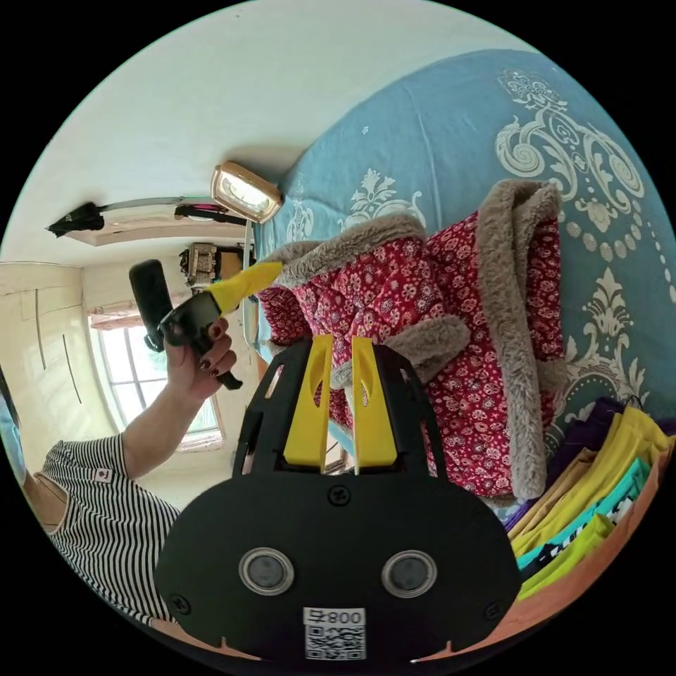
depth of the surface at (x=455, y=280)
Approximately 18.5 centimeters.
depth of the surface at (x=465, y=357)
Approximately 18.4 centimeters.
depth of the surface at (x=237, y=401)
Approximately 369.7 centimeters.
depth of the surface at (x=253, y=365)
Approximately 373.6 centimeters.
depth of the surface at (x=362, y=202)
Approximately 39.5 centimeters.
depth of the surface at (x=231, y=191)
Approximately 78.8 centimeters.
